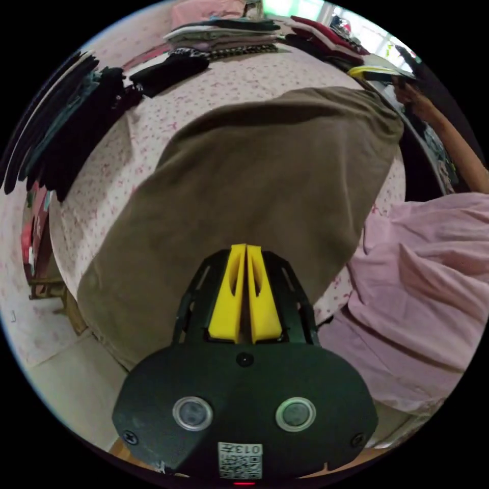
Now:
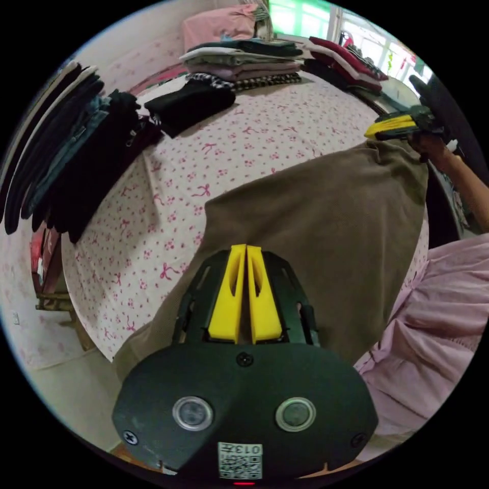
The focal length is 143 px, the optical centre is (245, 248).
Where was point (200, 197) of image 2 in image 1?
[169, 131]
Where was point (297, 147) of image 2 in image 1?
[257, 92]
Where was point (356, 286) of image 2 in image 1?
[314, 189]
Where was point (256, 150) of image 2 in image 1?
[219, 95]
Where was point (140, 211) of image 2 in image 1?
[119, 153]
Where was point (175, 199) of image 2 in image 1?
[148, 137]
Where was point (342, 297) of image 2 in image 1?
[298, 197]
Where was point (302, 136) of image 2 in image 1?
[264, 85]
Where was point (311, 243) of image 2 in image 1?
[260, 147]
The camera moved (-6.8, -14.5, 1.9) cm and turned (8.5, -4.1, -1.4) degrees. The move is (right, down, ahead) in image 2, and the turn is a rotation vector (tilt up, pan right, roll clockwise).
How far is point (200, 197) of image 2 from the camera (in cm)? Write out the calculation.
In image 1: (169, 131)
Lens distortion: too large to triangulate
Estimated depth ≈ 29.5 cm
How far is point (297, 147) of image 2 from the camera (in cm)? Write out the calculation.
In image 1: (257, 92)
Lens distortion: too large to triangulate
Estimated depth ≈ 30.7 cm
